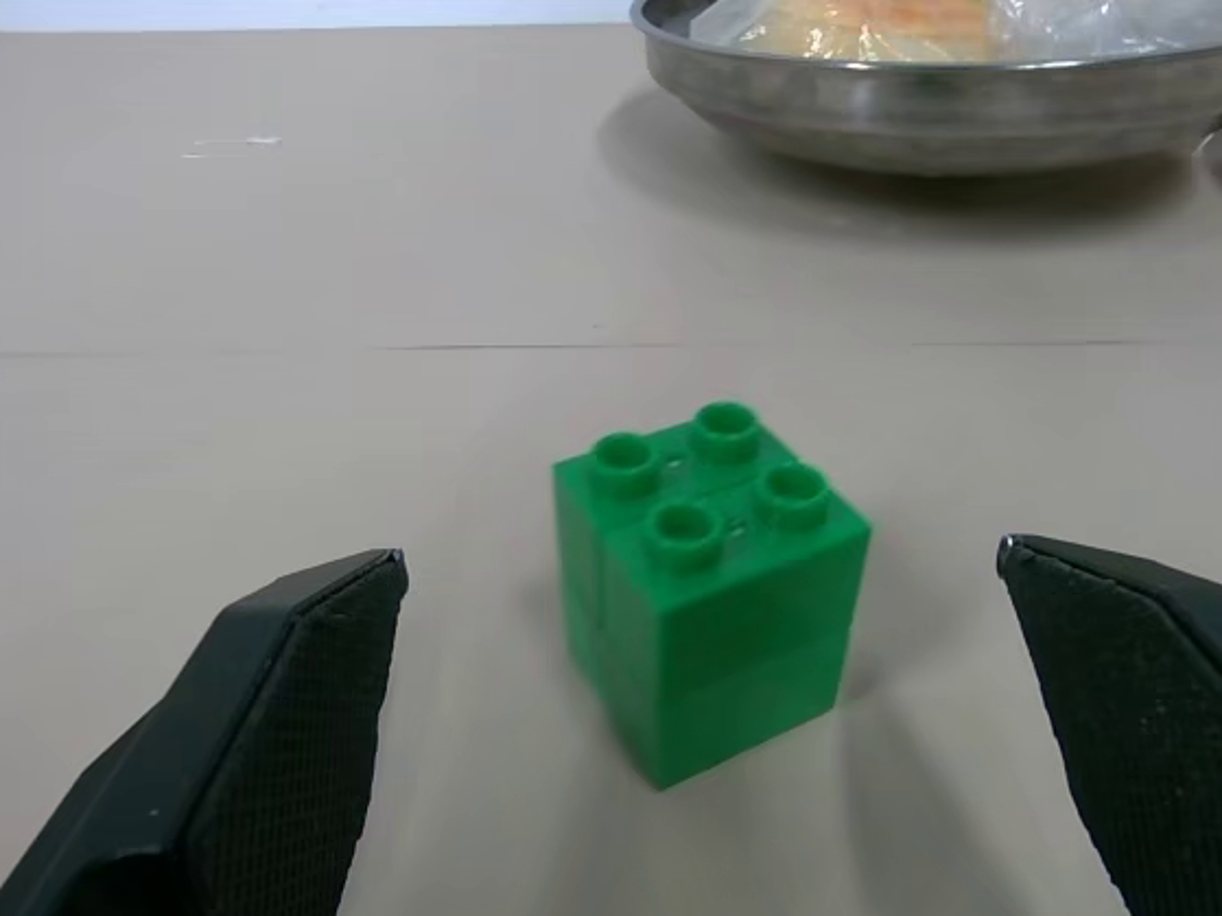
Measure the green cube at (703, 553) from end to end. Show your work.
True size: about 5.0 cm
Opposite edges: (645, 434), (789, 729)
Size in pixels = sqrt((789 - 645)^2 + (729 - 434)^2) = 328 px
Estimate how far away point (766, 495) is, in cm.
11.4
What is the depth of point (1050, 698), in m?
0.092
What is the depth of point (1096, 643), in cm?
8.2
